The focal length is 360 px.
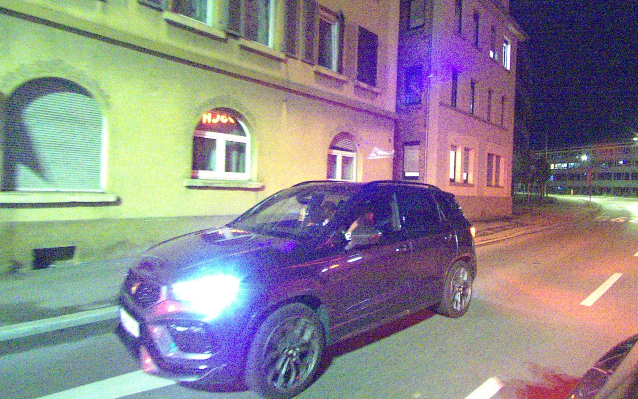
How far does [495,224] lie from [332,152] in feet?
26.4

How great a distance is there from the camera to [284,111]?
9.00 metres

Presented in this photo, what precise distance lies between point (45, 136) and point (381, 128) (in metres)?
9.00

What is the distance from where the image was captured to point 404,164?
51.9 ft

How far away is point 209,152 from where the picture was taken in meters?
8.27

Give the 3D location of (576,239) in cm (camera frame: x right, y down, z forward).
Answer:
(811, 121, 1150)

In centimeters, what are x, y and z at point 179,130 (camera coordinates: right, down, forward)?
(-280, -133, 713)

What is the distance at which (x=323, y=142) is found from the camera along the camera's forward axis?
32.9ft

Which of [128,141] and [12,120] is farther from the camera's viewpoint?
[128,141]

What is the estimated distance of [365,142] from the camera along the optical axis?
11272 millimetres

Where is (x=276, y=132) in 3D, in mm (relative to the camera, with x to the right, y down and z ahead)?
(-1054, -1594, 8838)

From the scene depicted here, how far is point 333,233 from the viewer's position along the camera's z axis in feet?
14.9

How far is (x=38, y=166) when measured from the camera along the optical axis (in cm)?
578

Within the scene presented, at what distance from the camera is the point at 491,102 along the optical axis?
18.7m

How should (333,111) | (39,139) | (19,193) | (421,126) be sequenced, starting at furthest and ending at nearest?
(421,126) > (333,111) > (39,139) > (19,193)

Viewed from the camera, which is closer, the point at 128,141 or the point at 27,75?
the point at 27,75

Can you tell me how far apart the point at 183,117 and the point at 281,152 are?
8.56 feet

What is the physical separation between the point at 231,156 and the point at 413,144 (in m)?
9.31

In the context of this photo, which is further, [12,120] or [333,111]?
[333,111]

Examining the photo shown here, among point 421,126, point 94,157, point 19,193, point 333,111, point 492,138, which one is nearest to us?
point 19,193

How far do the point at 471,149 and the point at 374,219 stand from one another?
14.9 m

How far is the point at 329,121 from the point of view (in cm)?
1013

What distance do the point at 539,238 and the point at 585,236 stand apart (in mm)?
1840
